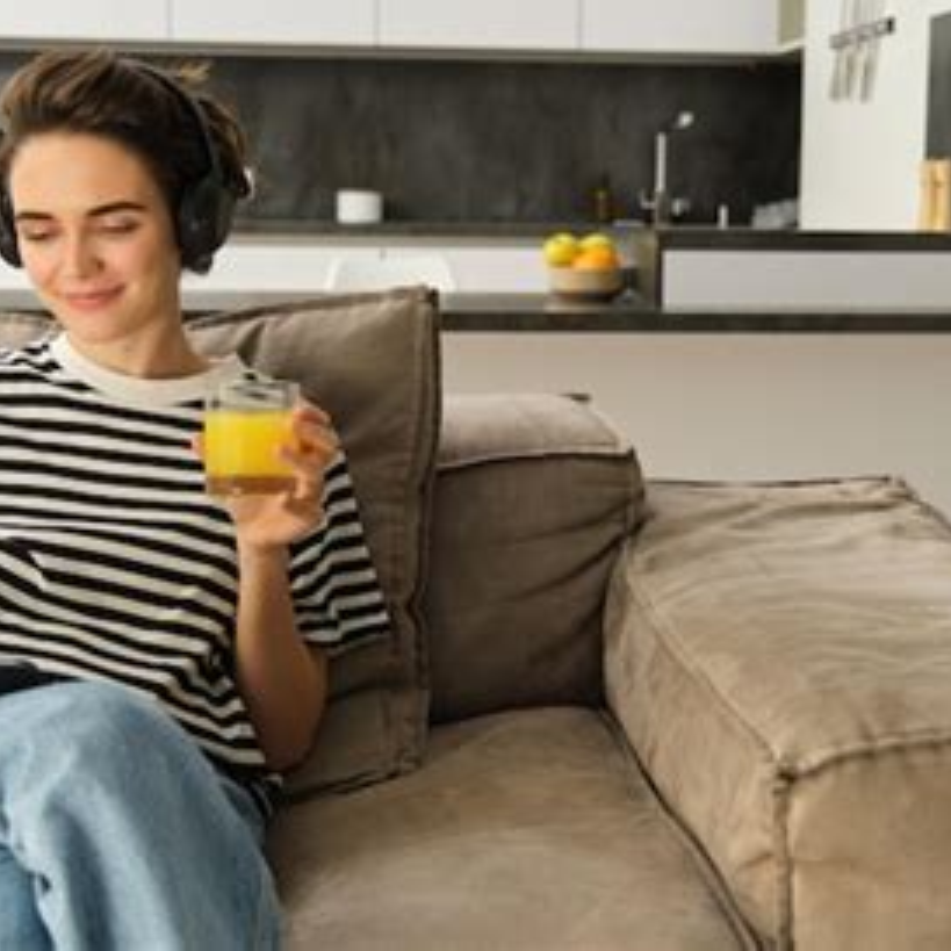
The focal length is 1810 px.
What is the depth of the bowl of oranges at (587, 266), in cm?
340.8
